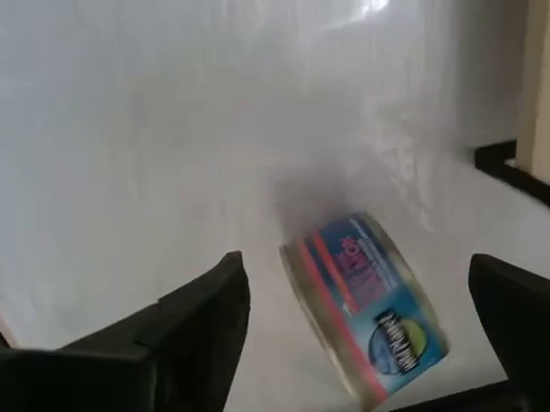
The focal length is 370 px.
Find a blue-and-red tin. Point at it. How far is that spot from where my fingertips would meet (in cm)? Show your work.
Where the fingertips would meet: at (367, 270), depth ~ 10.9 cm
Blue-and-red tin: at (368, 303), depth ~ 14.3 cm
Ahead = object depth - fingertip depth = 14.3 - 10.9 = 3.4 cm
Right of the fingertips ~ 0.4 cm
Down from the fingertips ~ 1.9 cm
Distance = sqrt(ahead**2 + right**2 + down**2) = sqrt(3.4**2 + 0.4**2 + 1.9**2) = 3.9 cm
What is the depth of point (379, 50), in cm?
16.8
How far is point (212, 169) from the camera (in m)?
0.176
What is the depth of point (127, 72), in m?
0.152
